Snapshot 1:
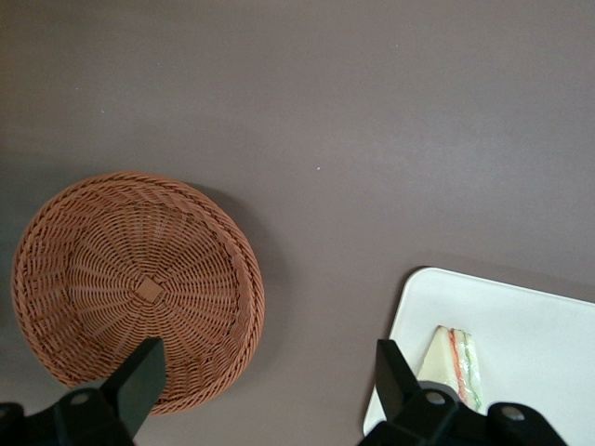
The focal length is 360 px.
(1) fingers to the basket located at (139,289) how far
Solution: About 34.0 centimeters.
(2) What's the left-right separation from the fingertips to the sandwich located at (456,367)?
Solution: 20.5 centimeters to the right.
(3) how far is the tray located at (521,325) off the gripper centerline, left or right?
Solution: 30.0 centimeters to the right.
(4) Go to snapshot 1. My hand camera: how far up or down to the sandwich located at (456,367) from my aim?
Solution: 16.1 centimeters down.
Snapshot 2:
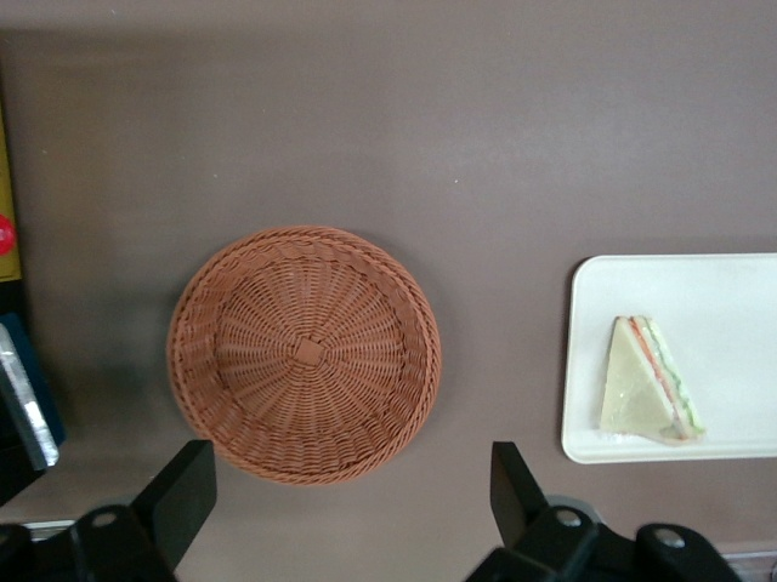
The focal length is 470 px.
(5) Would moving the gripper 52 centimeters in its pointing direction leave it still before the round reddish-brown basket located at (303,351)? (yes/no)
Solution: No.
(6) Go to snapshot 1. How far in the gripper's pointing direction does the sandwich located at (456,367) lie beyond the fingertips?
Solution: About 24.9 centimeters.
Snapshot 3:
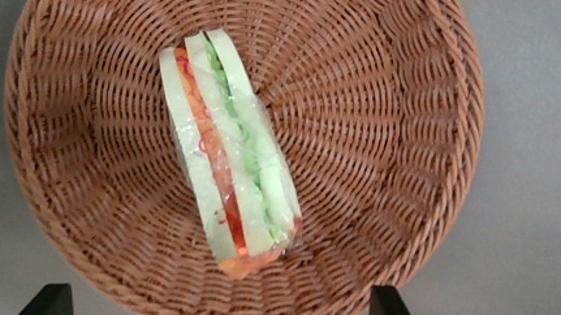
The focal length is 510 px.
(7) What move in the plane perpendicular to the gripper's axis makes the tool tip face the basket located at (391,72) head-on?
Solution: 9.9 centimeters to the right; 6.2 centimeters up.
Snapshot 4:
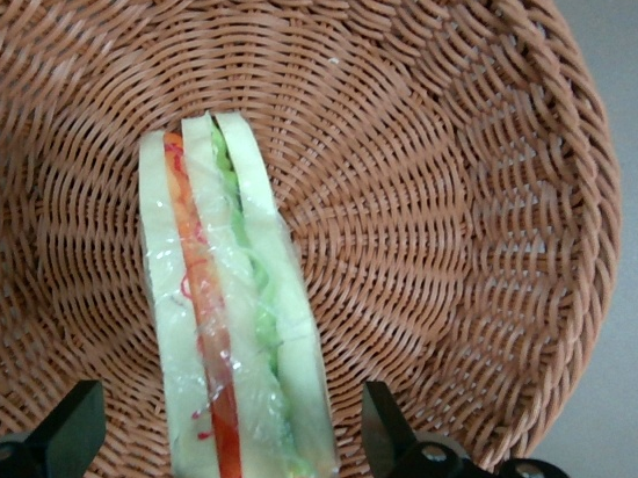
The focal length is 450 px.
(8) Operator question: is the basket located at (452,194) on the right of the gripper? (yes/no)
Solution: Yes.
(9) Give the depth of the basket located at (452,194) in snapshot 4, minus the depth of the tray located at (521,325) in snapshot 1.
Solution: -25.0 centimeters.
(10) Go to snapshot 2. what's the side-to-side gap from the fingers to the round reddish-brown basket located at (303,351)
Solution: 8.6 centimeters to the left.
